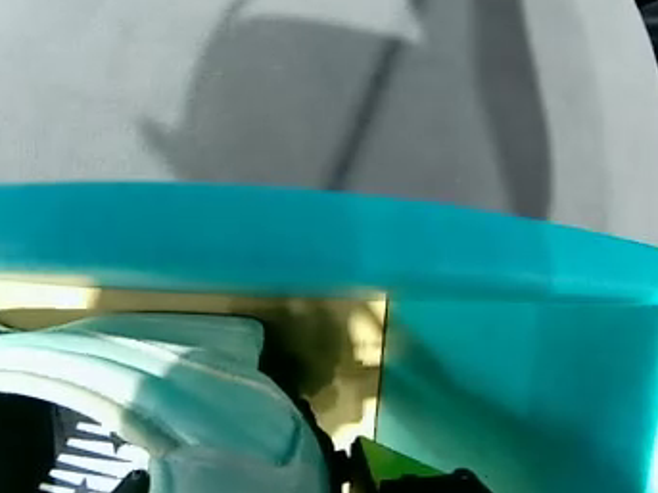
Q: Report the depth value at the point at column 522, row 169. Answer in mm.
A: approximately 202 millimetres
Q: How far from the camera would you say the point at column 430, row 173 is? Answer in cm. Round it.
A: approximately 19 centimetres
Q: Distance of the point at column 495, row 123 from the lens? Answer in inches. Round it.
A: approximately 8 inches
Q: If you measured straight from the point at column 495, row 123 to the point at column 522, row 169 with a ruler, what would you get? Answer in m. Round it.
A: approximately 0.03 metres
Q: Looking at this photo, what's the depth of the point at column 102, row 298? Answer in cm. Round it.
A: approximately 15 centimetres
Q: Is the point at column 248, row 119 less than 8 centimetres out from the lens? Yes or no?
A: no
